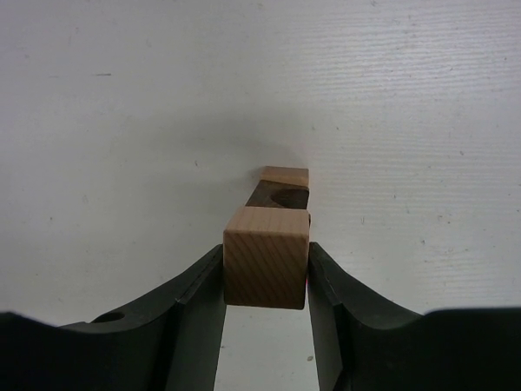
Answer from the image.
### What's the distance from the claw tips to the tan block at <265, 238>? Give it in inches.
Around 1.2 in, I'd say.

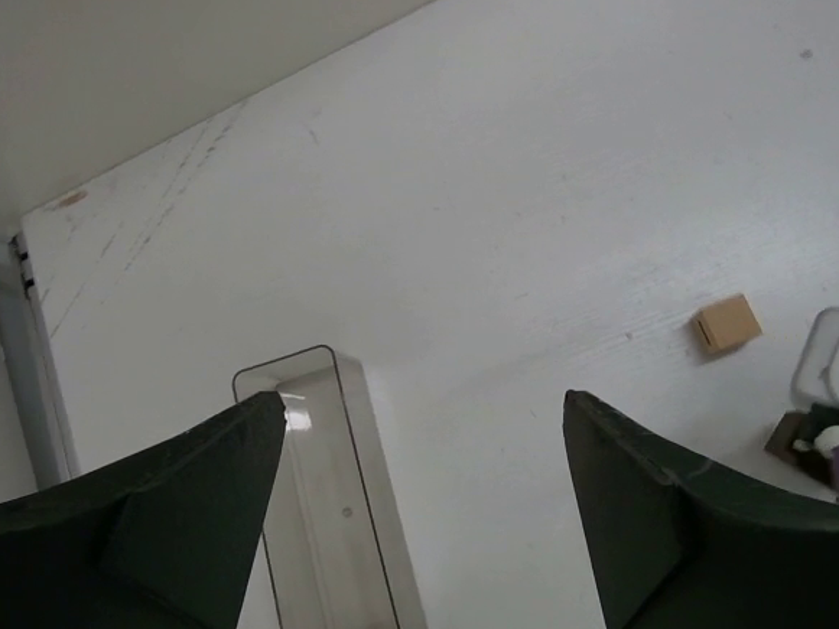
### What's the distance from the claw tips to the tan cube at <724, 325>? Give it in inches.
Around 11.4 in, I'd say.

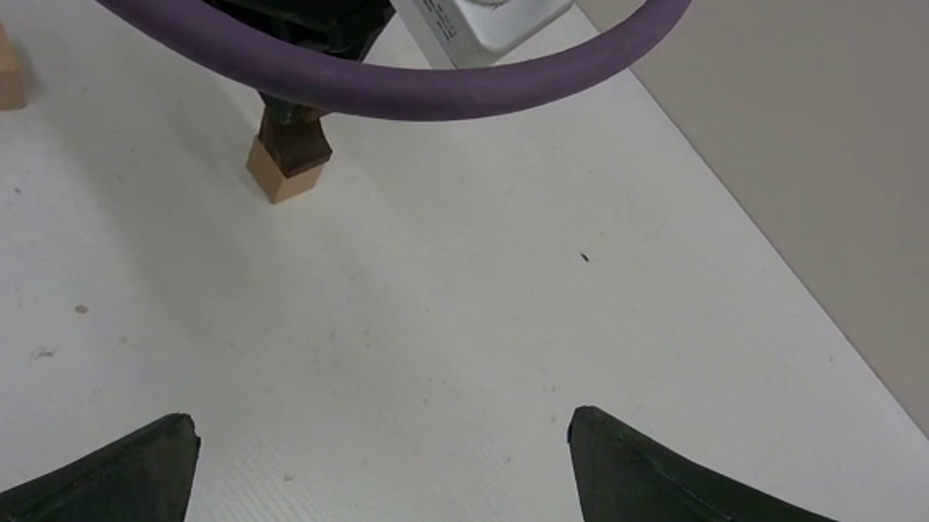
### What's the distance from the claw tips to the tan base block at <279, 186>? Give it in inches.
Around 9.6 in, I'd say.

